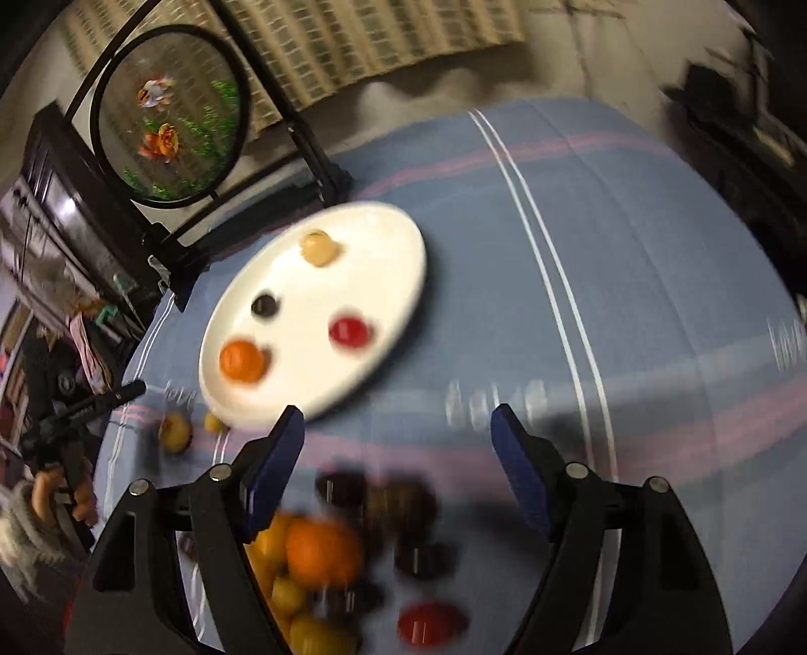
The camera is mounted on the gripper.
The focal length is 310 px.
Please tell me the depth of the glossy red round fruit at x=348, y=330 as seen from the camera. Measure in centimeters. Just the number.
22.4
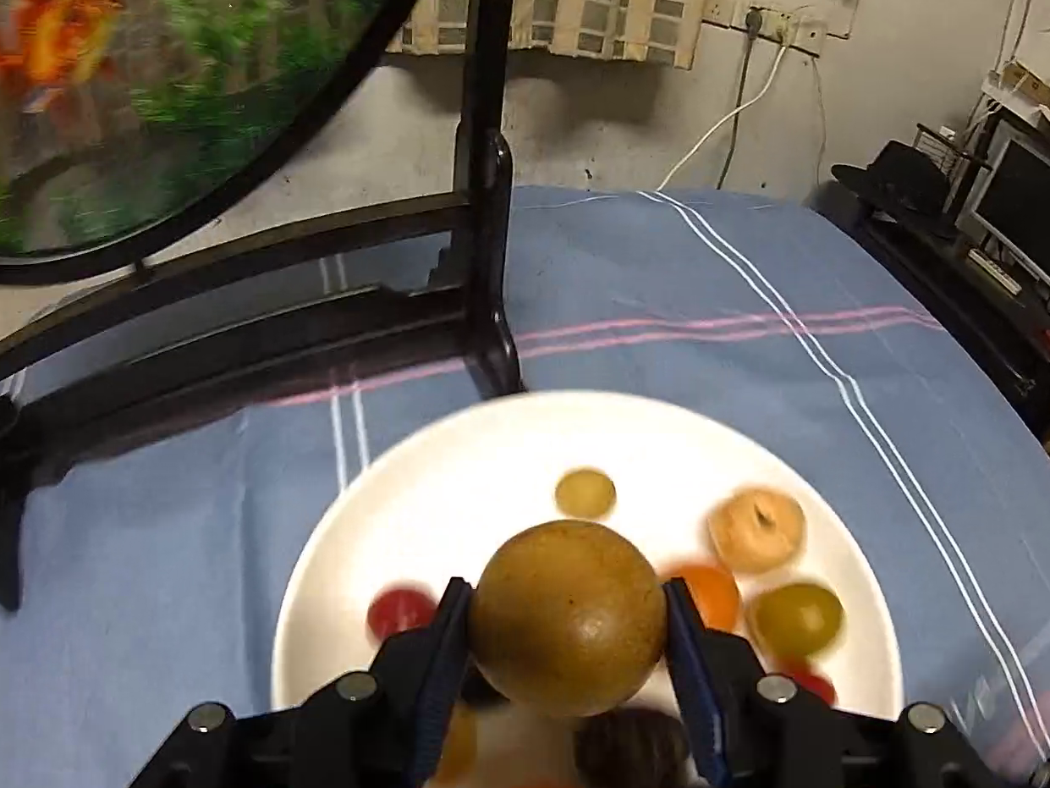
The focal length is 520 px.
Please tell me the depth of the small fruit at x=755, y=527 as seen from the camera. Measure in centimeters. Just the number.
22.0
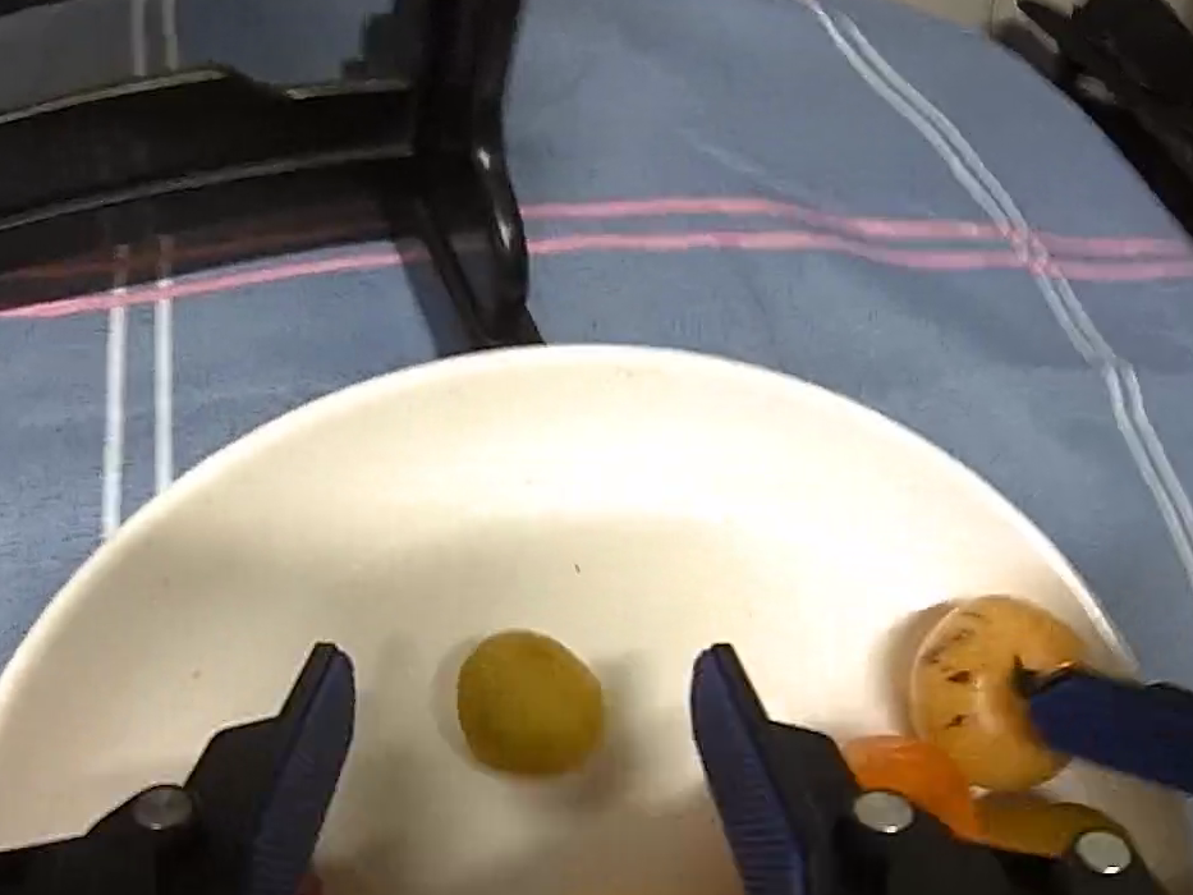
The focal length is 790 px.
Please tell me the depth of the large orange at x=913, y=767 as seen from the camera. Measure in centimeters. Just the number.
12.1
